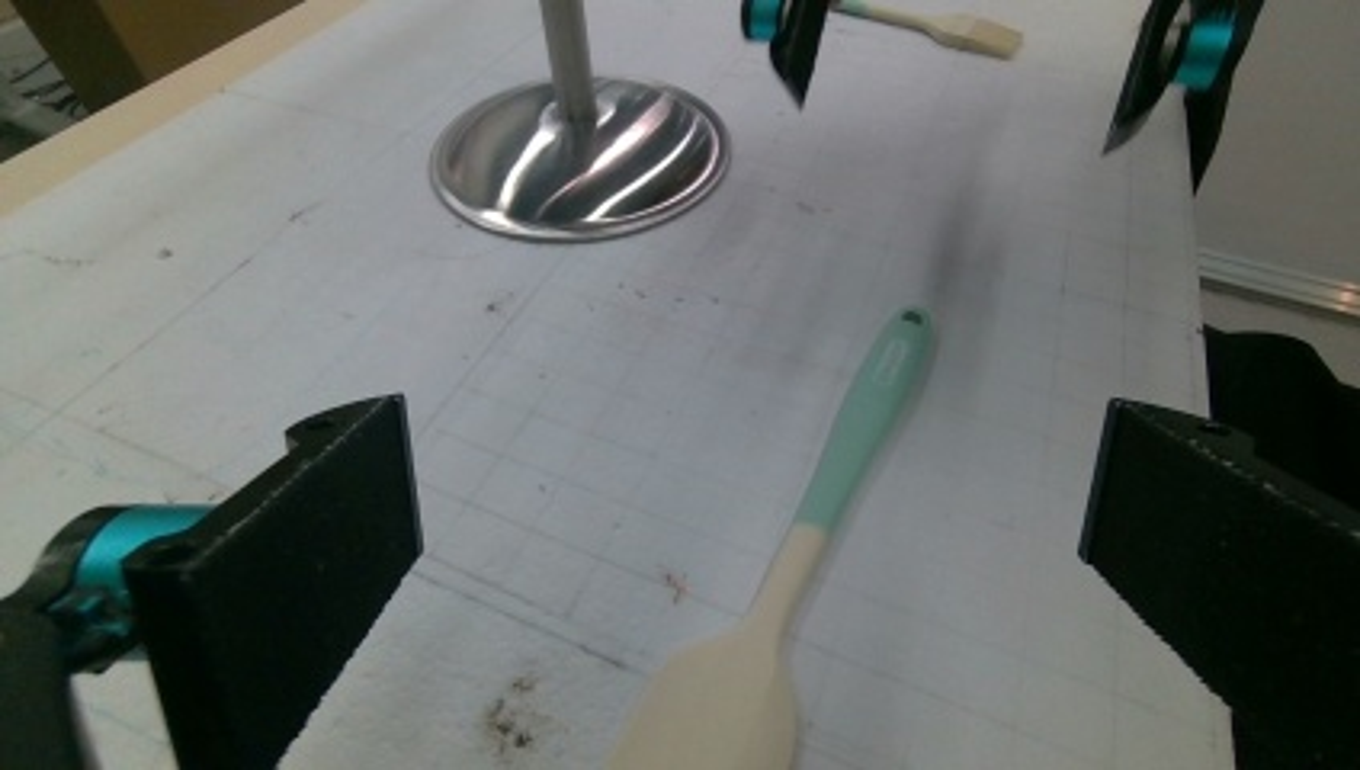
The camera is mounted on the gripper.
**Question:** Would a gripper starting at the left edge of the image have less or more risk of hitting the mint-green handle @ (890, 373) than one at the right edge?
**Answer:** less

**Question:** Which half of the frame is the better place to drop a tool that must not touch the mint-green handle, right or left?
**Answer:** left

